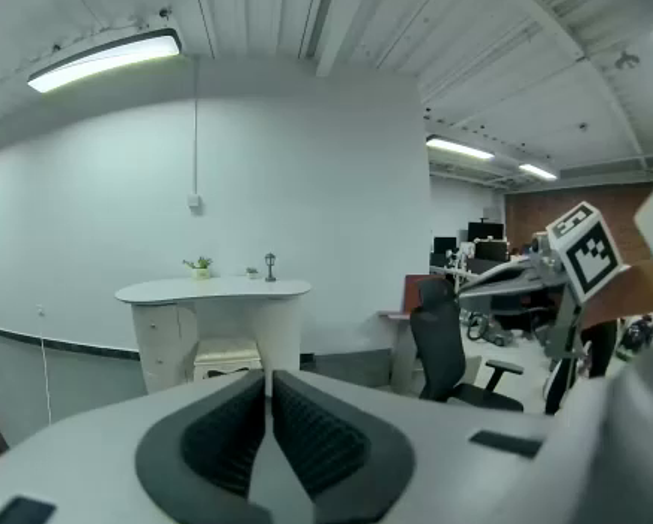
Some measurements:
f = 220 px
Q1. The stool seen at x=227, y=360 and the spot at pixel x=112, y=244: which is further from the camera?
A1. spot at pixel x=112, y=244

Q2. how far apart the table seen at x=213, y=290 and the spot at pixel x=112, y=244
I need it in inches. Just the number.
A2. 44.2

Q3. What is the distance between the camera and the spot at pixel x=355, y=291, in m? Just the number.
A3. 1.991

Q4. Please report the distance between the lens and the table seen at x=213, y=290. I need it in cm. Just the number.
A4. 121.5

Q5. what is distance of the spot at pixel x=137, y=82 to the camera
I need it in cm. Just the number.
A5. 120.3

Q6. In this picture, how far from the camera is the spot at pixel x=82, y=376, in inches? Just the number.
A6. 40.7

